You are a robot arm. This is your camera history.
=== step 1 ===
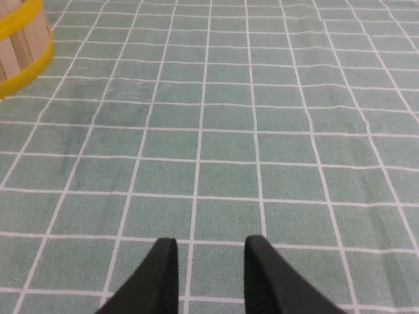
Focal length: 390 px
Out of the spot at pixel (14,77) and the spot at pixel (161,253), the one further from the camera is the spot at pixel (14,77).
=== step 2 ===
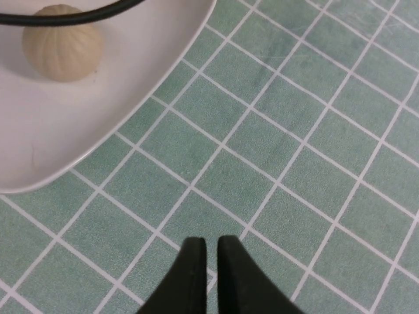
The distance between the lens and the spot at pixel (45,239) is 25.0 cm.
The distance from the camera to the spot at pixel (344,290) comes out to 26.6 cm.
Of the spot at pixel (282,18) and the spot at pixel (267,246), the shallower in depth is the spot at pixel (267,246).
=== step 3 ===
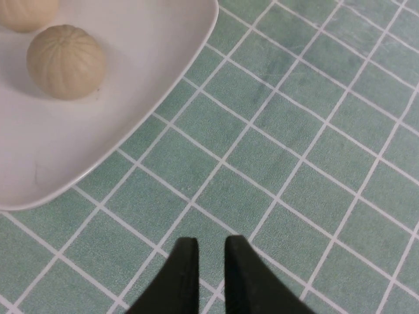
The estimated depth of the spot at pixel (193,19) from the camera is 32.3 cm.
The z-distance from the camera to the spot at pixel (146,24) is 32.8 cm.
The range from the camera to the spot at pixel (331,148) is 31.5 cm.
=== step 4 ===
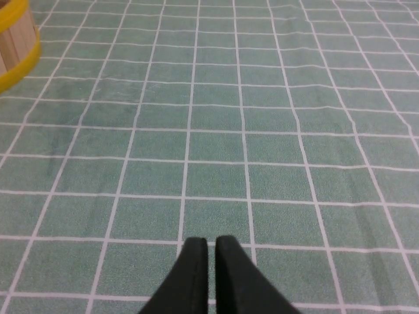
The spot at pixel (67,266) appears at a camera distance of 24.2 cm.
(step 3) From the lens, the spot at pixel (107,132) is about 28.2 cm away.
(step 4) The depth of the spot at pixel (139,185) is 29.6 cm.
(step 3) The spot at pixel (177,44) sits 31.9 cm from the camera.
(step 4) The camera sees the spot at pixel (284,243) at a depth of 26.1 cm.
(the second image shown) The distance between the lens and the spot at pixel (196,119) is 29.8 cm.
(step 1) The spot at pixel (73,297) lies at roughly 22.8 cm from the camera.
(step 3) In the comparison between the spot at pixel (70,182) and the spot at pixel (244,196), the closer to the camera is the spot at pixel (70,182).
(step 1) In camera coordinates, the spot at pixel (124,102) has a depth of 38.2 cm.
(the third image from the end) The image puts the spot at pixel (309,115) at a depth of 31.3 cm.
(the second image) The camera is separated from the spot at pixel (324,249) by 27.4 cm.
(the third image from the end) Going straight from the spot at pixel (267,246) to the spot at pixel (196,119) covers 10.6 cm.
